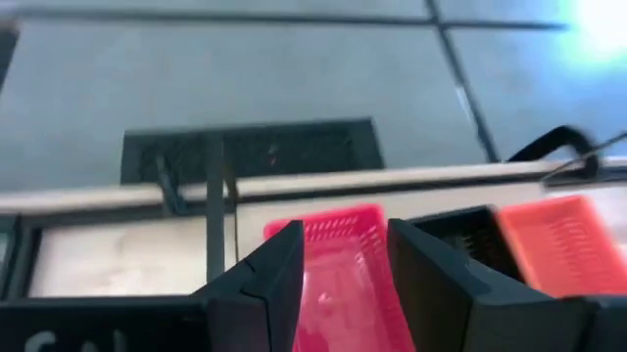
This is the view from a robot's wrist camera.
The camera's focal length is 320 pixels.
Would lifting the black basket @ (466, 228) straight up in the picture leave it on the left side of the image? Return JSON.
Answer:
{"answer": "no"}
In a list sorted by increasing x-coordinate, would an object exactly at the image centre come after or before the black basket @ (466, 228)? Return JSON.
Answer:
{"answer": "before"}
